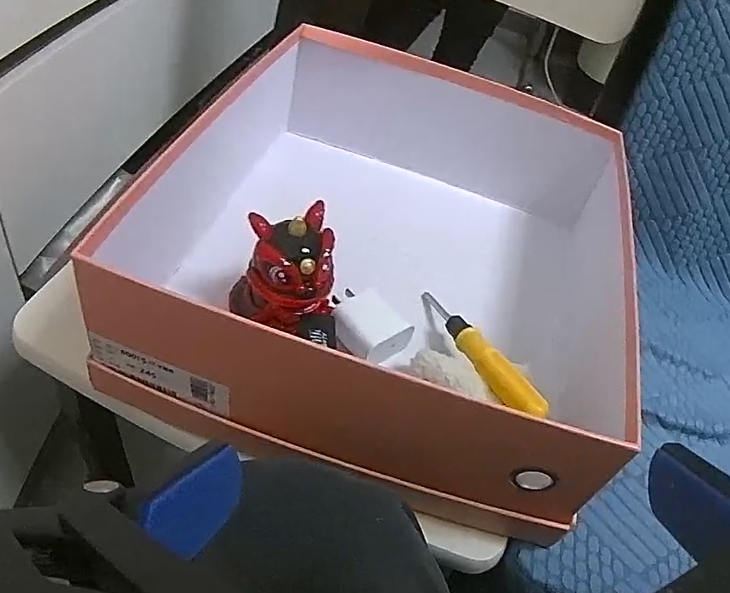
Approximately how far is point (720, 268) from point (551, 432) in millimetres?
398

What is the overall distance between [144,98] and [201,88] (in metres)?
0.140

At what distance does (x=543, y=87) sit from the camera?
65.51 inches

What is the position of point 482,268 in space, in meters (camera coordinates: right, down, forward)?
(0.100, -0.025, 0.542)

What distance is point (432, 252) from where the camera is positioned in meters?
0.542

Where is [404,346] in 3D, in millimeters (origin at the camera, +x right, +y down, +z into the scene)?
(28, 35, 457)

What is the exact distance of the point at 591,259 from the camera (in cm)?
49.4

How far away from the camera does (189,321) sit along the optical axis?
1.026ft

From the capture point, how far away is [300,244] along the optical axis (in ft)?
1.306

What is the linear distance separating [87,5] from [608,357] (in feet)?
1.679

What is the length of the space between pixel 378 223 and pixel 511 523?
0.943 feet

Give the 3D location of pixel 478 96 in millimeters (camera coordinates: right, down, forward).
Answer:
(97, -176, 539)

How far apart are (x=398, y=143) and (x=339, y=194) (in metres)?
0.080

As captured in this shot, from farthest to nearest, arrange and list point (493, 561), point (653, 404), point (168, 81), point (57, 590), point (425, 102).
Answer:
point (168, 81) > point (425, 102) > point (653, 404) > point (493, 561) > point (57, 590)

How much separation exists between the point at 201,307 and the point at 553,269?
354mm

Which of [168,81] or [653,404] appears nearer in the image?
[653,404]

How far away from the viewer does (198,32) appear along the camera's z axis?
0.717 meters

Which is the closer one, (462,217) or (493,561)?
(493,561)

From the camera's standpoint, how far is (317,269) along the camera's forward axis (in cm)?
40.3

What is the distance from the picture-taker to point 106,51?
554 mm

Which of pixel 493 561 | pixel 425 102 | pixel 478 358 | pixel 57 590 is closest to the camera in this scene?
pixel 57 590

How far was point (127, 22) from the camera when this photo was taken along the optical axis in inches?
22.25

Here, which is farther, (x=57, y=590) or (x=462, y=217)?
(x=462, y=217)
